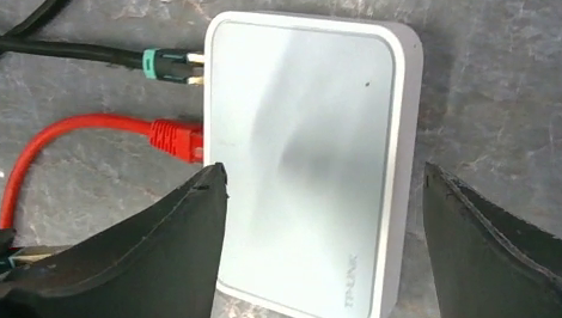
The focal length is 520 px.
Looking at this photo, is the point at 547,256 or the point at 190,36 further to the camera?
the point at 190,36

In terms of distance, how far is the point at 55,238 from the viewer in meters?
0.280

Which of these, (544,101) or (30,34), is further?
(30,34)

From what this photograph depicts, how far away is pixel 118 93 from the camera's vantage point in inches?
9.08

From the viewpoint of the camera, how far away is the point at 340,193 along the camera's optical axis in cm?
16.3

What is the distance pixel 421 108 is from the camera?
166 mm

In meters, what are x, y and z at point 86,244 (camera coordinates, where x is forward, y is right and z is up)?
(0.094, -0.033, -0.015)

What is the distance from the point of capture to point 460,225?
0.337ft

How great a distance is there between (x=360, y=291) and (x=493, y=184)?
55 millimetres

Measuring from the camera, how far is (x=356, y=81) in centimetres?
15.0

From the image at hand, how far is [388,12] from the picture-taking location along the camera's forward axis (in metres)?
0.162

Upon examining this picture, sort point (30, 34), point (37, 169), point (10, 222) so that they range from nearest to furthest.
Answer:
point (30, 34) → point (37, 169) → point (10, 222)

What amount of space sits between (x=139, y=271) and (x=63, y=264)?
1.1 centimetres

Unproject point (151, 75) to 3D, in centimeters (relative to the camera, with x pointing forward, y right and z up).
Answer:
(20.7, -5.1, 3.3)

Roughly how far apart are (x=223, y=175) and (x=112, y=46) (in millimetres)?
111

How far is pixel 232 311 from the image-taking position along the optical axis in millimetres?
232

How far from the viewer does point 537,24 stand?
0.464ft

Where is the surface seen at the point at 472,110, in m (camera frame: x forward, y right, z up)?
(0.158, 0.061, 0.015)

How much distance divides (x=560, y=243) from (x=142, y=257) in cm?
7.0

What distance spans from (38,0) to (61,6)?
17mm

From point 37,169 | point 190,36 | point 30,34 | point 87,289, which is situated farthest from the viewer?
point 37,169

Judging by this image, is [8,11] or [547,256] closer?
[547,256]

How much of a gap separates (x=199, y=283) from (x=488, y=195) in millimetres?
96
